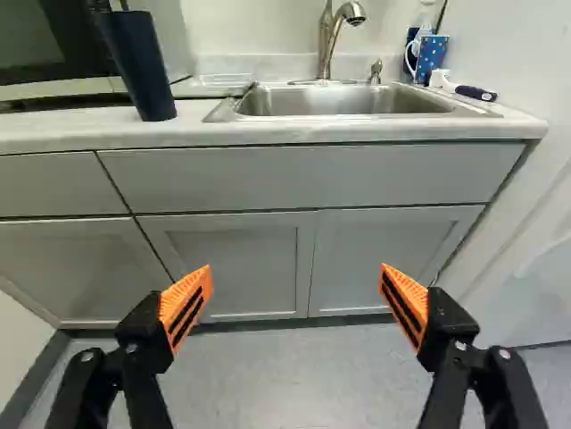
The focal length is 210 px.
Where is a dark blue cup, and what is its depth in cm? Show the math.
Location: (138, 67)
Endpoints: (117, 70), (162, 58)
Apparent span = √((162 − 117)² + (70 − 58)²) = 47 px
Actual span ≈ 8.0 cm
Depth = focal length × actual span ÷ apparent span = 210 × 8.0 ÷ 47 = 35.7 cm
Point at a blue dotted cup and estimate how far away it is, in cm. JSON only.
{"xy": [433, 58], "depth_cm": 70.8}
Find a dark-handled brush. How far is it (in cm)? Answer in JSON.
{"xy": [473, 92], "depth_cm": 57.8}
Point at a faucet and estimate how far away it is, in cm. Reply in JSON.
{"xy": [327, 46], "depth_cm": 69.9}
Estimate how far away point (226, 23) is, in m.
0.758
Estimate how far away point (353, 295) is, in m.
0.779
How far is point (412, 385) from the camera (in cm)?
80.8
